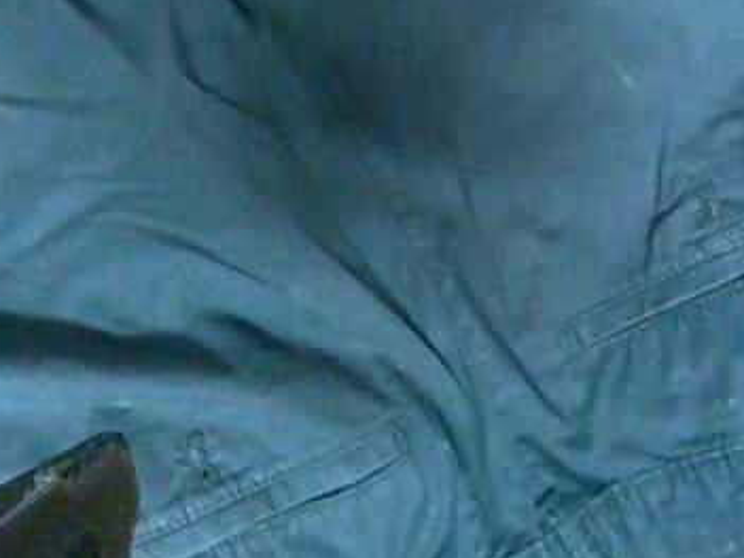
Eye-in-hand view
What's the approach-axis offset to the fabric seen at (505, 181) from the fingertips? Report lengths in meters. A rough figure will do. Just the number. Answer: 0.21
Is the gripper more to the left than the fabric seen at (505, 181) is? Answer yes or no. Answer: yes
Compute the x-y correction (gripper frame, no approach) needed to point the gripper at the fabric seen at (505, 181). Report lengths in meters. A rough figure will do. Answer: 0.01 to the right and 0.03 down
